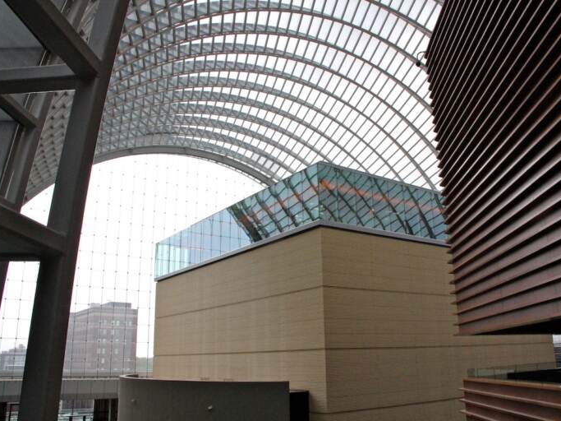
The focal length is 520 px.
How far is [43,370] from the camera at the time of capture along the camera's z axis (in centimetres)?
480

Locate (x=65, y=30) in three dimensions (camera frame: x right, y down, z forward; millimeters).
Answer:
(-2049, -1710, 4999)

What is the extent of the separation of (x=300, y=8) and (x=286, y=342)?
26280mm

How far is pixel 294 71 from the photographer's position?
4548 centimetres

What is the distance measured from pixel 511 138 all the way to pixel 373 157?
46511 mm

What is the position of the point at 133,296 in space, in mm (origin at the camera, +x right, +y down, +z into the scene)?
(-13857, 8094, 49347)

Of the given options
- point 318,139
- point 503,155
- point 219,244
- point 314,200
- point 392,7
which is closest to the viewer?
point 503,155

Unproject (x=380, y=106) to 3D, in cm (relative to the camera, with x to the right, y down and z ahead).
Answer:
(930, -964, 4808)

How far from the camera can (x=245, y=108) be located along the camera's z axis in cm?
5321

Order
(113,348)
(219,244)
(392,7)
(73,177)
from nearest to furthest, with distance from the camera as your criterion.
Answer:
1. (73,177)
2. (219,244)
3. (392,7)
4. (113,348)

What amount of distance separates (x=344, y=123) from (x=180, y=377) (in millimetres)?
33703

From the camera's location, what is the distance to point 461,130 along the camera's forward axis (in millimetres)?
11268

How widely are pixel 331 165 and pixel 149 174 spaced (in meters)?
38.1

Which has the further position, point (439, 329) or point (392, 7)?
point (392, 7)

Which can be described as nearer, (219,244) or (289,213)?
(289,213)

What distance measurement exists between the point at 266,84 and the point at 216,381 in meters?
35.3

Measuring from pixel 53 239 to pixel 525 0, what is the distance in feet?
25.3

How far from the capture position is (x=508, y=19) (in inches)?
341

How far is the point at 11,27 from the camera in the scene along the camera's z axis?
6.15 metres

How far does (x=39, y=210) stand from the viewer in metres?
48.0

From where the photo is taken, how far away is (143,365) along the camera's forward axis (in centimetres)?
4823

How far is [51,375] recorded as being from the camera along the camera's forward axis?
482cm

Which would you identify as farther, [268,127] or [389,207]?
[268,127]
